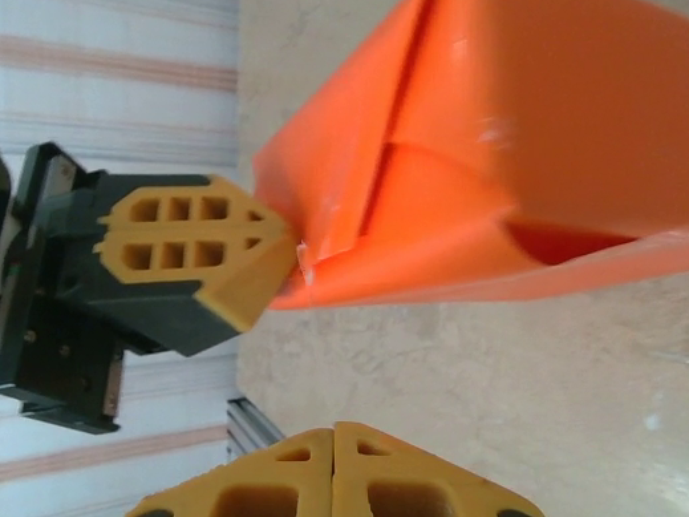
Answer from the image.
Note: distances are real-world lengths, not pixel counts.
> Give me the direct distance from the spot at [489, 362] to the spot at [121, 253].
22.8cm.
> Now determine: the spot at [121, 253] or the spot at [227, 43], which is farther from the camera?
The spot at [227, 43].
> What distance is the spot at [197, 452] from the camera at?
78.1cm.
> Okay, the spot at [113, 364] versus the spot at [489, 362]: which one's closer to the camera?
The spot at [113, 364].
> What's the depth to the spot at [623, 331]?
24.3cm.
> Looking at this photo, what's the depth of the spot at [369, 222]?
14.7cm.
